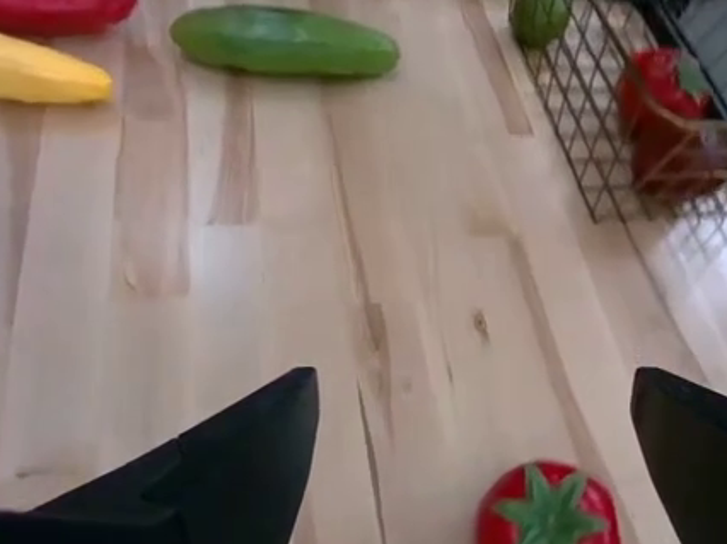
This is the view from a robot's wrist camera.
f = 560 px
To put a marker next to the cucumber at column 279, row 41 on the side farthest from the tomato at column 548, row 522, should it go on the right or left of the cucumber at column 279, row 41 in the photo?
Left.
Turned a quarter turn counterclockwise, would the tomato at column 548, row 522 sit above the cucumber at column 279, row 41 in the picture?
Yes.
